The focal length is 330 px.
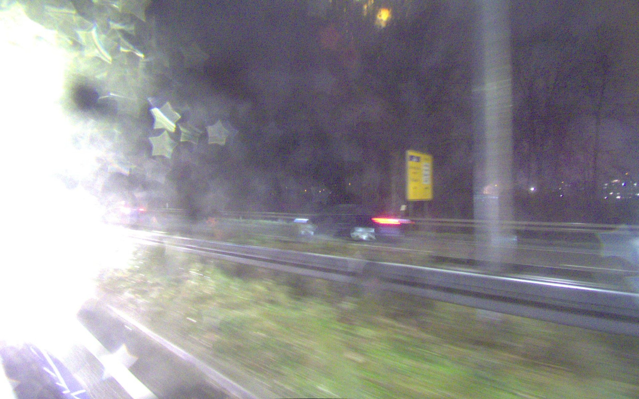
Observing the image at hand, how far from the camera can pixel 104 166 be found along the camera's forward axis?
55.2m

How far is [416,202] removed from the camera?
15.4m

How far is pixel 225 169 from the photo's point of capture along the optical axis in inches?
2526

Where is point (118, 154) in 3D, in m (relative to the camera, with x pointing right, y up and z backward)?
(-35.52, 7.71, -60.20)

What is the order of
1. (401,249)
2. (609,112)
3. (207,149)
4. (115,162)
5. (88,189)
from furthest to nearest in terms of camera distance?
(88,189) > (115,162) > (207,149) > (609,112) > (401,249)

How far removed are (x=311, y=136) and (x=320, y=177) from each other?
5.83 metres

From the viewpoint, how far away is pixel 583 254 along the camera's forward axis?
10.5 meters

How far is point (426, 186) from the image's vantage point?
53.3 feet

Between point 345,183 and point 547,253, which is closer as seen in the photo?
point 547,253

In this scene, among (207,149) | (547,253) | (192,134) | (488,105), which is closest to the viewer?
(488,105)

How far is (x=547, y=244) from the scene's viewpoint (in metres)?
11.0

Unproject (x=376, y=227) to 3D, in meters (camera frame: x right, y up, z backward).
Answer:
(2.17, -1.00, -11.68)

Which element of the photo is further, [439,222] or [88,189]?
[88,189]

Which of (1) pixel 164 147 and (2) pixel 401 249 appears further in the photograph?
(1) pixel 164 147

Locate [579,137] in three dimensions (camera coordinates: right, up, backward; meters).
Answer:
(25.34, 5.66, -31.69)

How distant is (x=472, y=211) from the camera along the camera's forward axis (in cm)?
1613

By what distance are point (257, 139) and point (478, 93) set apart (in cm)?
7083

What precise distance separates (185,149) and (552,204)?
65.3 meters

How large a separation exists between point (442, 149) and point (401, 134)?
3.78 m

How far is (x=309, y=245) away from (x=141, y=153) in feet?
196

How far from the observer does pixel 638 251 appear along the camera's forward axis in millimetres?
9505

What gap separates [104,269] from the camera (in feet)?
26.7

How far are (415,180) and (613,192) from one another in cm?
940
